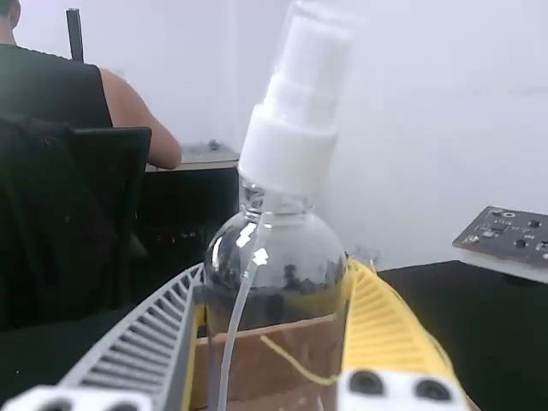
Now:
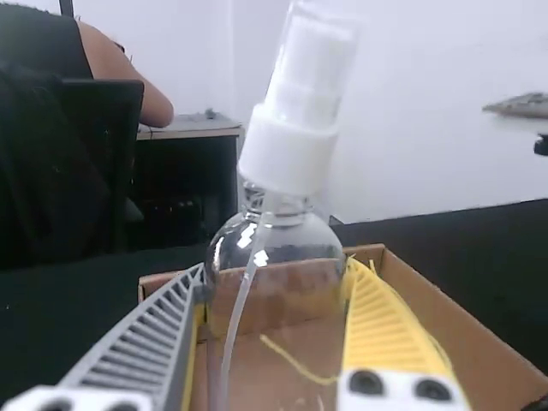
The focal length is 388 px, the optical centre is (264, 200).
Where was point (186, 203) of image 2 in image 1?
[188, 234]
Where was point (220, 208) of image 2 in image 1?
hidden
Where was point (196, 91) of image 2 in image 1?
[200, 123]
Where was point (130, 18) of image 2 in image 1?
[137, 54]
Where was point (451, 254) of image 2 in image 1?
[451, 306]
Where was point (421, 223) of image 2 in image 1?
[422, 270]
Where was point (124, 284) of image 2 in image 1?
hidden
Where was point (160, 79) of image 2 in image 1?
[165, 111]
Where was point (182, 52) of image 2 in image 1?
[187, 86]
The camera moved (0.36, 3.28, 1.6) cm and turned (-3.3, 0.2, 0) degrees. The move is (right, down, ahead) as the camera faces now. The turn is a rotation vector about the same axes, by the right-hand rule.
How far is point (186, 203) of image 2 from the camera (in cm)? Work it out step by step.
In image 1: (188, 234)
Lens distortion: small
Corrected for the turn = (188, 234) rotated by (3.3, -0.2, 0) degrees = (187, 212)
Shift in y = 212 - 203 = 9 px, too small to triangulate
Depth by eye ≈ 163.8 cm
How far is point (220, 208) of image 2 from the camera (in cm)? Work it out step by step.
In image 1: hidden, so can't triangulate
Depth by eye ≈ 165.6 cm
